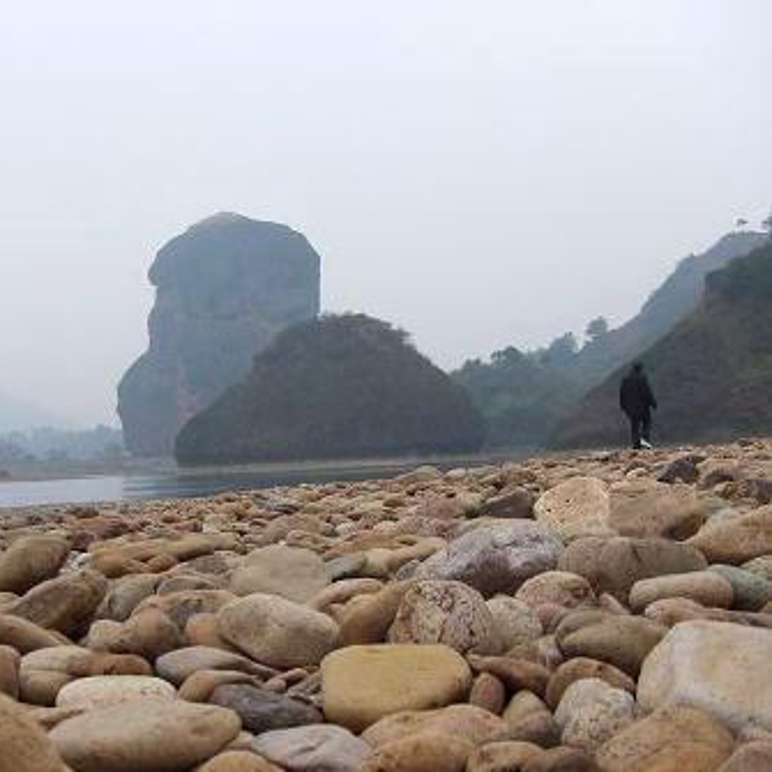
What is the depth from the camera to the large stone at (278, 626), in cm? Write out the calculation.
Opposite edges: (218, 612), (333, 649)
Real size across the line of sight ~ 38.1 cm
Size in the image = sqrt((333 - 218)**2 + (649 - 612)**2) = 121 px
Focal length ~ 1070 px
Depth = focal length * real size / size in the image = 1070 * 38.1 / 121 = 336.9 cm
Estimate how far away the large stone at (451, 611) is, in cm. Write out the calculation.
Opposite edges: (388, 628), (500, 645)
Real size across the line of sight ~ 33.3 cm
Size in the image = sqrt((500 - 388)**2 + (645 - 628)**2) = 113 px
Depth = focal length * real size / size in the image = 1070 * 33.3 / 113 = 315.3 cm
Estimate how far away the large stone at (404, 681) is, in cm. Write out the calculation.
Opposite edges: (320, 705), (467, 661)
Real size across the line of sight ~ 40.2 cm
Size in the image = sqrt((467 - 320)**2 + (705 - 661)**2) = 153 px
Depth = focal length * real size / size in the image = 1070 * 40.2 / 153 = 281.1 cm
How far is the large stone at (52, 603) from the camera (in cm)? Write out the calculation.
Opposite edges: (7, 611), (107, 580)
Real size across the line of sight ~ 38.3 cm
Size in the image = sqrt((107 - 7)**2 + (611 - 580)**2) = 105 px
Depth = focal length * real size / size in the image = 1070 * 38.3 / 105 = 390.3 cm
